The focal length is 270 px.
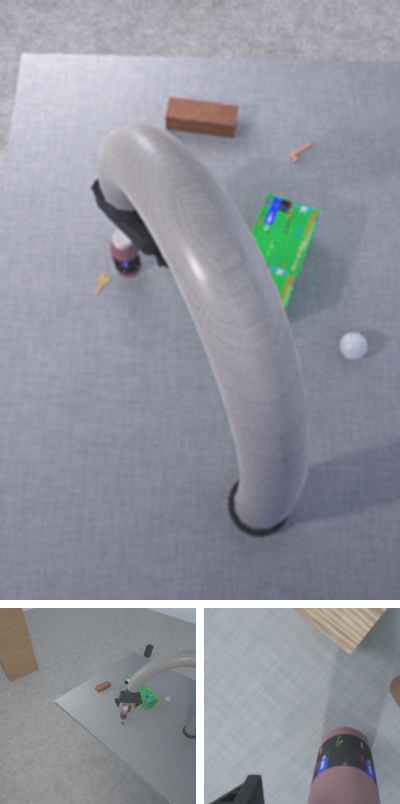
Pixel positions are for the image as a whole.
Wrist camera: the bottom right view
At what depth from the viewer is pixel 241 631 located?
0.705ft

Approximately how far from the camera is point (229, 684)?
0.755ft

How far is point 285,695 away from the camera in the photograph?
0.225 m

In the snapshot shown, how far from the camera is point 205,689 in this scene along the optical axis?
23.5 centimetres

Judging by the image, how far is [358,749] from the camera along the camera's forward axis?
7.42 inches

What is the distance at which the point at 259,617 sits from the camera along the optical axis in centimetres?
20.9

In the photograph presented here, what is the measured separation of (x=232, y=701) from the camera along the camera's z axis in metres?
0.234

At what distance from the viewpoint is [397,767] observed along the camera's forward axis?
228 millimetres
